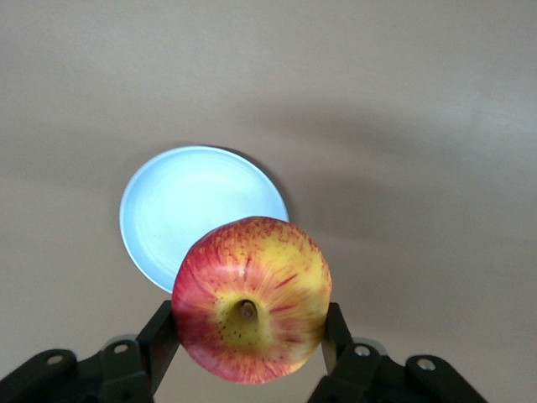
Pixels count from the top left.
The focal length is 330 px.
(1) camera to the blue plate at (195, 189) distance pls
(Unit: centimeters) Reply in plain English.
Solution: Maybe 38.8 centimeters.
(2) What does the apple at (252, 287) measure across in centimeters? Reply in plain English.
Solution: About 6.4 centimeters.
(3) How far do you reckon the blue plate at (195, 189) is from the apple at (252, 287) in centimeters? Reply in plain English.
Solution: Around 28.1 centimeters.
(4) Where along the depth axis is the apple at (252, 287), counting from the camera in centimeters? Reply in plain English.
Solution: Roughly 12.5 centimeters from the viewpoint.
